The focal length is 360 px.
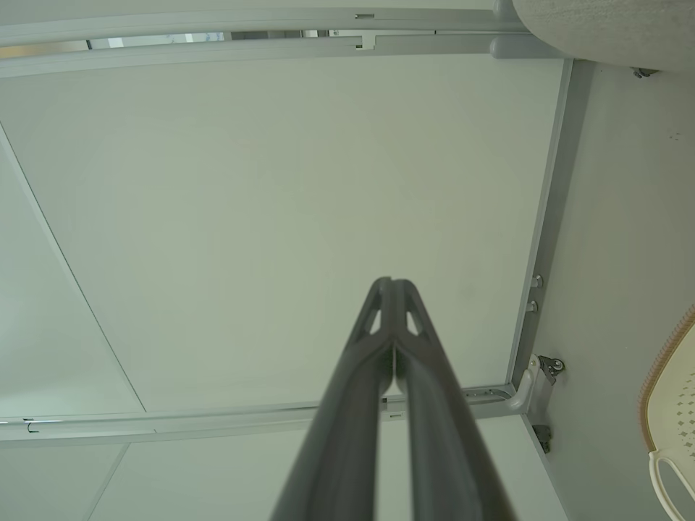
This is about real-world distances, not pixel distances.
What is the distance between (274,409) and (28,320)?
71.0 centimetres

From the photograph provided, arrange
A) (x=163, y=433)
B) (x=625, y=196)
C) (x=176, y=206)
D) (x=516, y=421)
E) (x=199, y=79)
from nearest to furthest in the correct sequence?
(x=625, y=196) < (x=199, y=79) < (x=176, y=206) < (x=516, y=421) < (x=163, y=433)

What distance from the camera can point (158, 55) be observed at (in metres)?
0.702

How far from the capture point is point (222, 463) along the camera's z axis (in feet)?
3.117

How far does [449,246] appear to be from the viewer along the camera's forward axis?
87.2 cm

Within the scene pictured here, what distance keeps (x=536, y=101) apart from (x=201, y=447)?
1.200 m

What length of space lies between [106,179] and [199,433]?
2.405ft

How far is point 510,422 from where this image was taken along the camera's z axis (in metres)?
0.948

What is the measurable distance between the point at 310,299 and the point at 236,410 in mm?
485

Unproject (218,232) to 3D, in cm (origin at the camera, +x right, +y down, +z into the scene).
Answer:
(-30.5, -6.6, 87.3)

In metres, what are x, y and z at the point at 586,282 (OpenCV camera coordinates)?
(0.545, 0.051, 0.753)

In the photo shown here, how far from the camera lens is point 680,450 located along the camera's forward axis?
1.281 ft

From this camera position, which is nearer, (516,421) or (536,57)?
(536,57)

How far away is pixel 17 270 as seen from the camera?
0.927 meters

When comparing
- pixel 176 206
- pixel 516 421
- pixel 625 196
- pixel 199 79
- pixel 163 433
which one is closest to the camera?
pixel 625 196

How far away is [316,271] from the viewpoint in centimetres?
91.8

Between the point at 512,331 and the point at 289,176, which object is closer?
the point at 289,176

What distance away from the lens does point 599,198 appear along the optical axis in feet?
2.277

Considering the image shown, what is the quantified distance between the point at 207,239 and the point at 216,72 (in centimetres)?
36.9

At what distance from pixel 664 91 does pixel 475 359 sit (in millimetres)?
798

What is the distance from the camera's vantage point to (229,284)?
940 millimetres

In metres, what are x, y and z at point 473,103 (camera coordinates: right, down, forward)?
(0.263, -0.329, 0.715)
